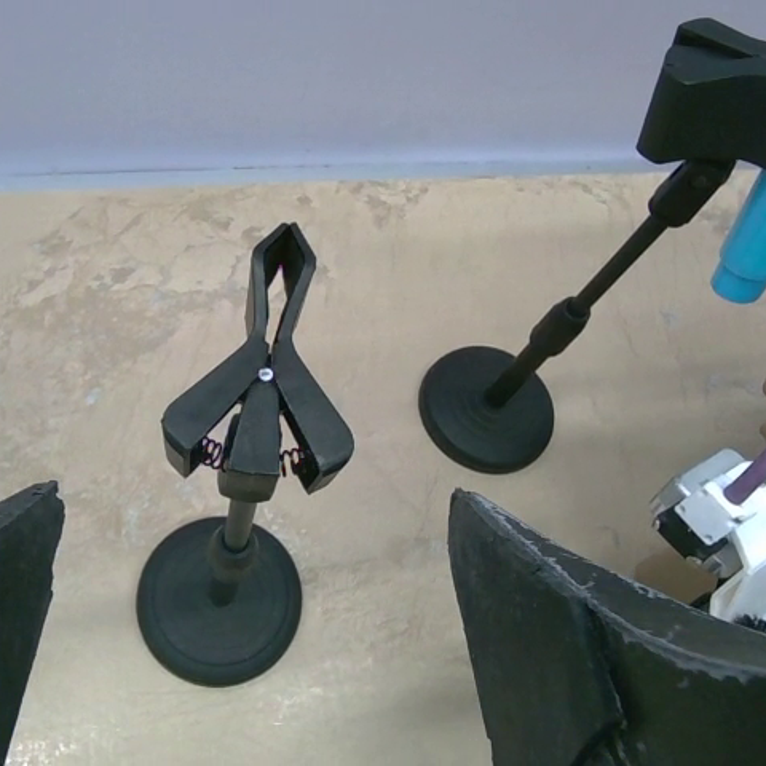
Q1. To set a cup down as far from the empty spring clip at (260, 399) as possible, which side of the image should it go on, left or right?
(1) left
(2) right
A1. (2) right

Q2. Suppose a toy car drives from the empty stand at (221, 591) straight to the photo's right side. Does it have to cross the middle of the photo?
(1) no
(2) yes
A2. (2) yes

